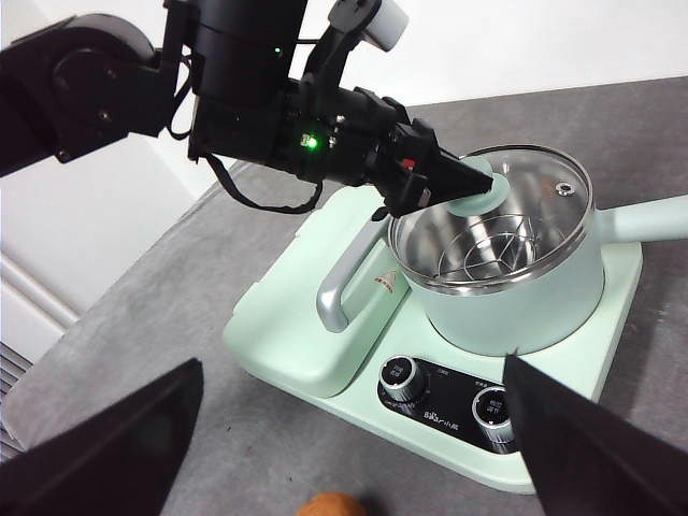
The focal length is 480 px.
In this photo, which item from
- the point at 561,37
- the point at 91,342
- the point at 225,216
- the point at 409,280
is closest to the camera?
the point at 409,280

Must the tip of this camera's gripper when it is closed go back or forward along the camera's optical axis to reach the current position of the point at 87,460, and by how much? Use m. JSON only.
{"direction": "back", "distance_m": 0.046}

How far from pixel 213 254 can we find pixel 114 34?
58.8cm

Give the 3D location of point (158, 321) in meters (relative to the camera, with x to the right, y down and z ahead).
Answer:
(-0.298, 0.101, 0.747)

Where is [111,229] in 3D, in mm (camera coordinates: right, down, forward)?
(-749, -83, 1511)

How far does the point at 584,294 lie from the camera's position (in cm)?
36.2

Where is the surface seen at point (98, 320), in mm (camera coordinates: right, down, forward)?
(-432, 110, 829)

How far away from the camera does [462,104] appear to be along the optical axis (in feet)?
2.660

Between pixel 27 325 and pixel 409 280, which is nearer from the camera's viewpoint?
pixel 409 280

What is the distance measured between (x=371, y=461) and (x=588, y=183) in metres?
0.294

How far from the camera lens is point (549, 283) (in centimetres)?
33.4

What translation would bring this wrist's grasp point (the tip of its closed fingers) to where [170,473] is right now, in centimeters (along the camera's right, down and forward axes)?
(-4.0, 1.7, -1.8)

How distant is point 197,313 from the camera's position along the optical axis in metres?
0.718

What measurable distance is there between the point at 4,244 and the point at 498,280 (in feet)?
4.673

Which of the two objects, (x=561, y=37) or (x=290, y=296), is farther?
(x=561, y=37)

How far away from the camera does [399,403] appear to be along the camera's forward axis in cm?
39.6

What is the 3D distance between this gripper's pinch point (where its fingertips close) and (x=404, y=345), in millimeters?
322

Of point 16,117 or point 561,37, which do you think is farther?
point 561,37

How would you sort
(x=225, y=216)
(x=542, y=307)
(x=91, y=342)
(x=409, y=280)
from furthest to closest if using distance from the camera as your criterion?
(x=225, y=216) → (x=91, y=342) → (x=409, y=280) → (x=542, y=307)

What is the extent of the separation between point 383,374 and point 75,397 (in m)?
0.528

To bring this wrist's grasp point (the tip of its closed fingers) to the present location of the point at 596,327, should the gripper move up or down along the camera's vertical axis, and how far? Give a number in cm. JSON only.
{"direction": "down", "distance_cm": 2.5}

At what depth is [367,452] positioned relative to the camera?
444mm

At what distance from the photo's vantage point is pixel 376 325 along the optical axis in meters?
0.451

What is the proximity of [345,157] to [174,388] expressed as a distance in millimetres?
226

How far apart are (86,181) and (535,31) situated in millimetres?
1295

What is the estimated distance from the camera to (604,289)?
0.390 meters

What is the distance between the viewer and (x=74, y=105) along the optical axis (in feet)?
0.863
